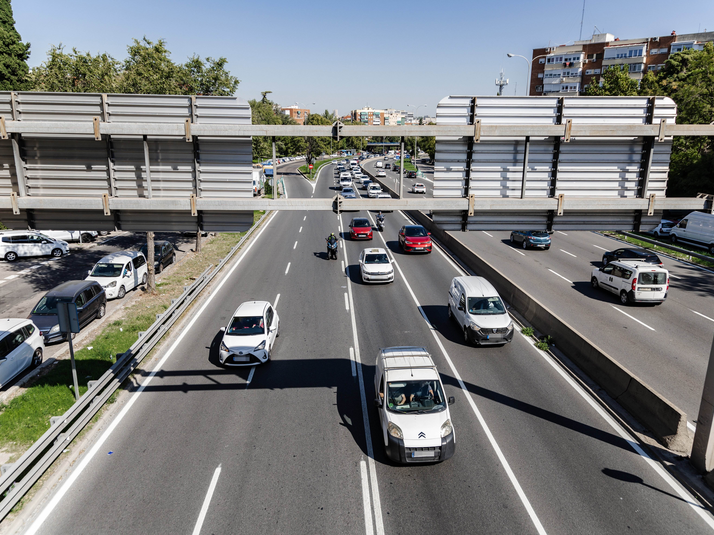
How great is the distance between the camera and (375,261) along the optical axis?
79.4 ft

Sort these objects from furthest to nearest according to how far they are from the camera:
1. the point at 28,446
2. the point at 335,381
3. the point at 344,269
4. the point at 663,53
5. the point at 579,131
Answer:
the point at 663,53 → the point at 344,269 → the point at 335,381 → the point at 28,446 → the point at 579,131

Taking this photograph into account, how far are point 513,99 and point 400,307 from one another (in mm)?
13163

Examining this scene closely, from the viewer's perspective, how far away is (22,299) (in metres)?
21.4

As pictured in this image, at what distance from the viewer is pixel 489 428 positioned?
11239mm

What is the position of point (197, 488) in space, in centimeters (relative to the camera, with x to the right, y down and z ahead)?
(-332, 461, 915)

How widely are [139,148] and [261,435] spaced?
7.18 metres

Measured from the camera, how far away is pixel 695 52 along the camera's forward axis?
48473 millimetres

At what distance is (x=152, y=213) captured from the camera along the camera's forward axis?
8.47 m

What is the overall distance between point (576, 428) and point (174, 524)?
9550 millimetres

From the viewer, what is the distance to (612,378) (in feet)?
41.8

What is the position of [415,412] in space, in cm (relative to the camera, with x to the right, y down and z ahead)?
(139, 342, 1030)

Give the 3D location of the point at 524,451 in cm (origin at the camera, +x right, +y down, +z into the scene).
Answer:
(397, 435, 1032)

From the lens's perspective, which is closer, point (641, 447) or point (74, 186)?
point (74, 186)

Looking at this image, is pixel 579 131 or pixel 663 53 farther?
pixel 663 53

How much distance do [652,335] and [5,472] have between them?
20.5 m

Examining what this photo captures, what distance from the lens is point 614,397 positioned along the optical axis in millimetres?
12527

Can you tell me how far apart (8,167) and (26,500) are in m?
6.49

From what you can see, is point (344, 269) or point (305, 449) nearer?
point (305, 449)

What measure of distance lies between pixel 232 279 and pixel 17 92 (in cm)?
1731

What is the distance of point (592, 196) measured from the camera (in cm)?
872

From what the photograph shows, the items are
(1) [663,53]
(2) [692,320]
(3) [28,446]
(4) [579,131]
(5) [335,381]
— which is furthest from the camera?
(1) [663,53]

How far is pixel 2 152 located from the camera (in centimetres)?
799
